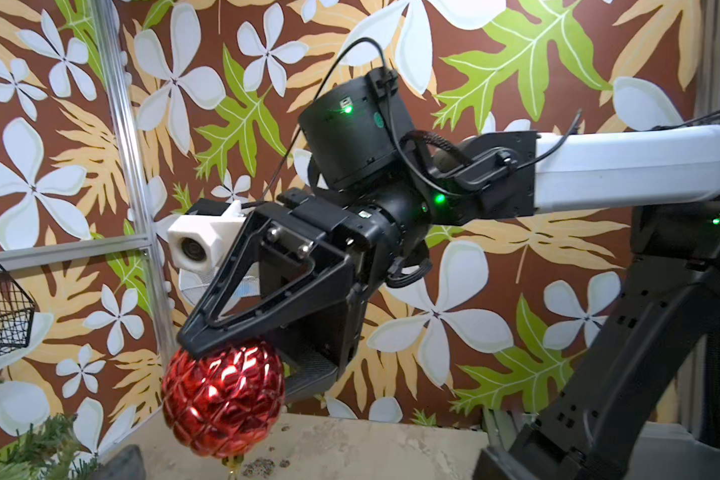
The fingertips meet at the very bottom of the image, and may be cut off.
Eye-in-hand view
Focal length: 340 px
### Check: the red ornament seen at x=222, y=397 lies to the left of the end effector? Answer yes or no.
yes

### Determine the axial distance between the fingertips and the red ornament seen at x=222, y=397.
37 mm

